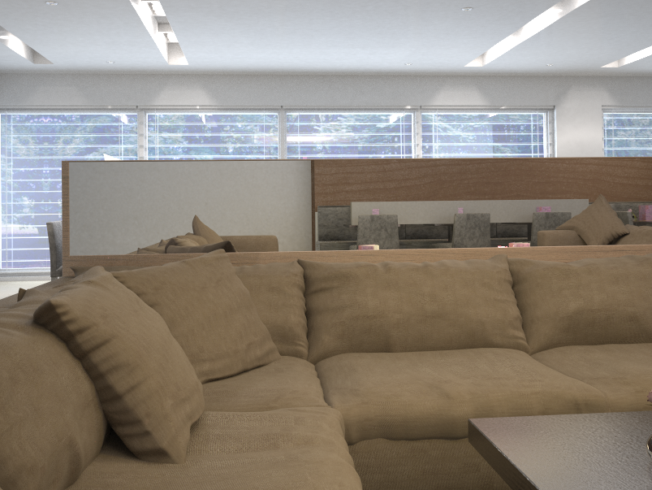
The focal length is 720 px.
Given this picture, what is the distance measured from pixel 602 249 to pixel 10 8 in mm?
5162

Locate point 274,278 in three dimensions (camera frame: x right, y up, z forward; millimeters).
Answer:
(-161, -102, 2236)

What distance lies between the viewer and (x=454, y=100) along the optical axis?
9.08 metres

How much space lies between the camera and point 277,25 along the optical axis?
21.1ft

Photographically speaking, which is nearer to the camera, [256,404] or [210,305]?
[256,404]

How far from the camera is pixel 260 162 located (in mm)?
2481

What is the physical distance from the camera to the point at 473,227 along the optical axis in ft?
8.42

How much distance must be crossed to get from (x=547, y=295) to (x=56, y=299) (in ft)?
5.09

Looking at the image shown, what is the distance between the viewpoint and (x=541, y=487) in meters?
1.11

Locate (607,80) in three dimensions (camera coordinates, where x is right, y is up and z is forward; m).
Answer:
(3.69, 2.15, 9.27)

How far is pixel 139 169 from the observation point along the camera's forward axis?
2442 mm

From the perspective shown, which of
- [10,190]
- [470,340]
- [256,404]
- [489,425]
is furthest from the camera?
[10,190]

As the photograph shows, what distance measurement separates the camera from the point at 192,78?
8751mm

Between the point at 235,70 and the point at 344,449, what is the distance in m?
7.62

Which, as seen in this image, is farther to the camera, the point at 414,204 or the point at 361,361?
the point at 414,204

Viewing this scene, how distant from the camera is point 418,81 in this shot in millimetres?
9025

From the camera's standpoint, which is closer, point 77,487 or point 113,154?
point 77,487

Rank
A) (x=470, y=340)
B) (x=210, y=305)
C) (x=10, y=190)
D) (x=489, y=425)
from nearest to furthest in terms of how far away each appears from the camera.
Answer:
(x=489, y=425) < (x=210, y=305) < (x=470, y=340) < (x=10, y=190)

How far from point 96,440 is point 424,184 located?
5.14 ft

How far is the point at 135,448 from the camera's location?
1.30 metres

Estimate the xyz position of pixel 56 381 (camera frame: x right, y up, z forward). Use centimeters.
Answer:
(-43, -22, 117)

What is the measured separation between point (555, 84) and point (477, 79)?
1050 millimetres

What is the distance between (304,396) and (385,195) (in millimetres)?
989
